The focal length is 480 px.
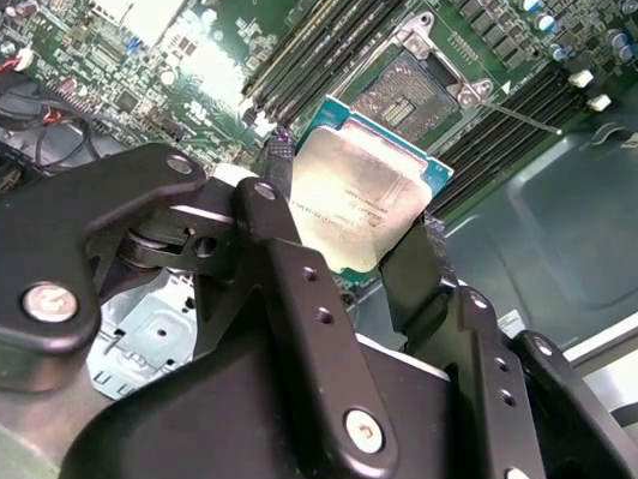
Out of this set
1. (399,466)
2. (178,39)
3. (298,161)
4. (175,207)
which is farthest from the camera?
(178,39)

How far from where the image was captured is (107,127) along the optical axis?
0.313m

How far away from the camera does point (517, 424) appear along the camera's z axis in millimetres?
81

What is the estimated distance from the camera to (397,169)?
0.138 m

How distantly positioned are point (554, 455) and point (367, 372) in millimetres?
53

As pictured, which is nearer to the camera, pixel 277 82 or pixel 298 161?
pixel 298 161

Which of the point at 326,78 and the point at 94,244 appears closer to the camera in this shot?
the point at 94,244

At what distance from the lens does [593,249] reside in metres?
0.243

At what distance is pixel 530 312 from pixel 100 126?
28.6 cm

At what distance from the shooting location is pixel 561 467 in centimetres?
9.5

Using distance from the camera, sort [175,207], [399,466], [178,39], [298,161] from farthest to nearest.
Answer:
1. [178,39]
2. [298,161]
3. [175,207]
4. [399,466]

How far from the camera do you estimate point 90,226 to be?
7.7cm

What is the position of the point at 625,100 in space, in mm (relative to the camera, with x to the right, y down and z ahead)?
(184, -83, 285)

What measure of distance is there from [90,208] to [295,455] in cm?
5.2

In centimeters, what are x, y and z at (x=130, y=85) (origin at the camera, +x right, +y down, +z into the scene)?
(-11.9, -9.7, 29.6)

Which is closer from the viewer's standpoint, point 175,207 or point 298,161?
point 175,207

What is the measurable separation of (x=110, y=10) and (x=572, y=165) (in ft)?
0.945

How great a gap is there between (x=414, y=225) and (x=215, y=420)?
10.4 cm

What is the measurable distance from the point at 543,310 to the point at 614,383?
171 mm

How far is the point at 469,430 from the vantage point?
3.08 inches

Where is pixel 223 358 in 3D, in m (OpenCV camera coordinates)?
(-0.014, 0.018, 0.071)

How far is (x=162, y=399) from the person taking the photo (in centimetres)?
6.0

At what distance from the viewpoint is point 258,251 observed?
0.300 feet
